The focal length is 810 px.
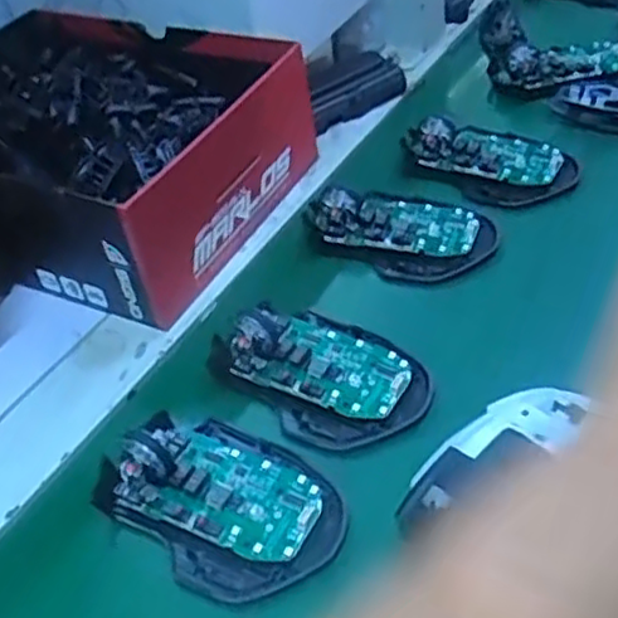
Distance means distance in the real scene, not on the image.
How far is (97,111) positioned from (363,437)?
30.7 cm

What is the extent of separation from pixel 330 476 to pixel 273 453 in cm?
3.2

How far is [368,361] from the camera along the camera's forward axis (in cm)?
42.0

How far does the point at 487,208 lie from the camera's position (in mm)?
503

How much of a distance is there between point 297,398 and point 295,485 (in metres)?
0.052

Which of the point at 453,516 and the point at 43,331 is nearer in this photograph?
the point at 453,516

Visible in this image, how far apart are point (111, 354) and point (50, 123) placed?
18.2 centimetres

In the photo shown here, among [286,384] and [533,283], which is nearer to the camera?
[286,384]

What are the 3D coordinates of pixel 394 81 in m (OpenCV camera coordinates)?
(0.065, -0.174, 0.611)

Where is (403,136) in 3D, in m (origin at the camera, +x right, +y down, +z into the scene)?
(0.066, -0.121, 0.563)

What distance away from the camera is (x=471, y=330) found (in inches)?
18.03

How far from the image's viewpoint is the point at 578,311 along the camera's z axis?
0.455m

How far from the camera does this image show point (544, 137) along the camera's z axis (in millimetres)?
543

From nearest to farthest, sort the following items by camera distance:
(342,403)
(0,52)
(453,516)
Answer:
(453,516), (342,403), (0,52)

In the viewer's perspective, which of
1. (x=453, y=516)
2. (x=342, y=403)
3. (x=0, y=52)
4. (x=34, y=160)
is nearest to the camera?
(x=453, y=516)

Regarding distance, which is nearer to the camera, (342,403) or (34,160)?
(342,403)

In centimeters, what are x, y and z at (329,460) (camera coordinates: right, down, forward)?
(1.0, 7.1, 38.7)

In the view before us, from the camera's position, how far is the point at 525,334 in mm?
455

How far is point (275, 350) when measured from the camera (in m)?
0.426

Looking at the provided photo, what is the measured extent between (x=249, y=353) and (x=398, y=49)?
1.120ft

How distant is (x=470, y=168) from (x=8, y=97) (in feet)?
1.028

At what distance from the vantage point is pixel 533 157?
1.718ft

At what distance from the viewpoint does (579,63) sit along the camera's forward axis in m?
0.595
